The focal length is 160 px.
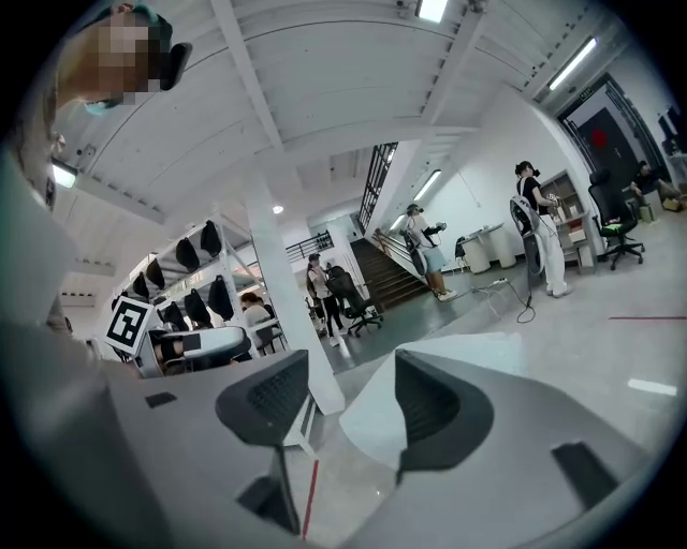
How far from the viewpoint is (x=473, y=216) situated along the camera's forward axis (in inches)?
114.85

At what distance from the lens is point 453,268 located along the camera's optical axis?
4190 mm

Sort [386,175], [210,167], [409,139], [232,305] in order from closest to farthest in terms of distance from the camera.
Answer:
[232,305]
[210,167]
[409,139]
[386,175]

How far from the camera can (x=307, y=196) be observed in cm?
734.7

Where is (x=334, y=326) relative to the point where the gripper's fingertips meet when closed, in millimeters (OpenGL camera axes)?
(-254, -878, -2652)

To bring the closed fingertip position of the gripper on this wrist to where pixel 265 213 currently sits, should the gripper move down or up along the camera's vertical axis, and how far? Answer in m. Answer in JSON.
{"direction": "up", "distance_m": 0.658}

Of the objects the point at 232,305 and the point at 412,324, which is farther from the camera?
the point at 412,324

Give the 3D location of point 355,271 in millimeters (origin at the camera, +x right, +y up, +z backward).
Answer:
(136, 31, -3386)

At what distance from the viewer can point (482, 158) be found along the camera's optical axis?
2112mm

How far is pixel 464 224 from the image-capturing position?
3.278 m

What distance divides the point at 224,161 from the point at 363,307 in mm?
2712

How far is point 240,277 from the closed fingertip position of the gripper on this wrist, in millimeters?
1403

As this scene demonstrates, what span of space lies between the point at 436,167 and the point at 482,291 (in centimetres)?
305.3

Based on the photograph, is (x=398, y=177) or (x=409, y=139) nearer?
(x=409, y=139)

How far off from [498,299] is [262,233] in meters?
2.725

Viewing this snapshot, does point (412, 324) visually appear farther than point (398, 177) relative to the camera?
No

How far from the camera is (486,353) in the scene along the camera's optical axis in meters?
0.427

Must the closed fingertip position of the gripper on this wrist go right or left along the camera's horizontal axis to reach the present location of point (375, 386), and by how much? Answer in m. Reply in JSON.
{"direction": "right", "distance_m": 0.106}

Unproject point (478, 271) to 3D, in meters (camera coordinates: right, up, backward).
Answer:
(2.663, 0.031, -2.862)

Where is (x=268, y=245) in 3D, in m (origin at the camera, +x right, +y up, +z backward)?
(-0.767, 0.271, -1.450)

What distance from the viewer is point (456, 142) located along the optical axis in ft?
7.869

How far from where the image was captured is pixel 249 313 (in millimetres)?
2236

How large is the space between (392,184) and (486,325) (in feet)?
10.855

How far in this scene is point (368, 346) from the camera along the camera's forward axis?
1.876 meters

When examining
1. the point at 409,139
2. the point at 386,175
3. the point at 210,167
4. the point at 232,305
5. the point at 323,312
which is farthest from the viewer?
the point at 386,175

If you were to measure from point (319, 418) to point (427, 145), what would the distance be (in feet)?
12.729

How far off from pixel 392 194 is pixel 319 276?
8.673 ft
